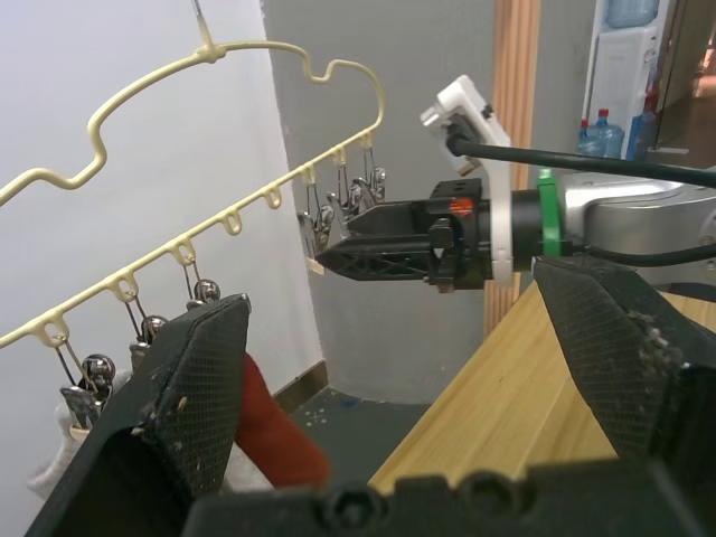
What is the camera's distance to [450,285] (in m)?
0.255

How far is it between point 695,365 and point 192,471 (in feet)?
0.248

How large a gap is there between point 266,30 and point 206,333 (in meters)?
1.047

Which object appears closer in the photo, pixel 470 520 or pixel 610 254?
pixel 470 520

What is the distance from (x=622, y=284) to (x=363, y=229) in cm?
19.2

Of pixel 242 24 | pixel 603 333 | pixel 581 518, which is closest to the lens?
pixel 581 518

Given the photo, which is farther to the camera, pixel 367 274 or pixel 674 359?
pixel 367 274

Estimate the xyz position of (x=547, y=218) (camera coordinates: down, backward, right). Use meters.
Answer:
(-0.026, -0.237, 0.101)

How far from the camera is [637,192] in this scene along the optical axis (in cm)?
22.5

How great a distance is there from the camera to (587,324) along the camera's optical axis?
3.24 inches

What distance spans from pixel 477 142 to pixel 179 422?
0.672ft

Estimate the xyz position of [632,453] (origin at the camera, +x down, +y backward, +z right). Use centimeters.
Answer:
(3.0, -7.1, 4.4)

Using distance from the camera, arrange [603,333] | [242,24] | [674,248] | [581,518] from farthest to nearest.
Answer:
1. [242,24]
2. [674,248]
3. [603,333]
4. [581,518]

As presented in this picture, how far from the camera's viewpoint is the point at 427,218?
0.833 feet

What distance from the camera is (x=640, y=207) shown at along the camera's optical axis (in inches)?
8.61

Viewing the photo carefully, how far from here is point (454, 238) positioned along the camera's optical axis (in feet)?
0.795

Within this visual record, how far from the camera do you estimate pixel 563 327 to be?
0.095 metres

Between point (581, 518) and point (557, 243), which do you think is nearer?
point (581, 518)

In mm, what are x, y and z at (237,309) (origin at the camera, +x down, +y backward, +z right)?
(10, -101, -28)

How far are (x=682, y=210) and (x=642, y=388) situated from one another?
193 millimetres

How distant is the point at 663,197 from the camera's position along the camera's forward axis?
0.220 m

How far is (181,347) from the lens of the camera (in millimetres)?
73
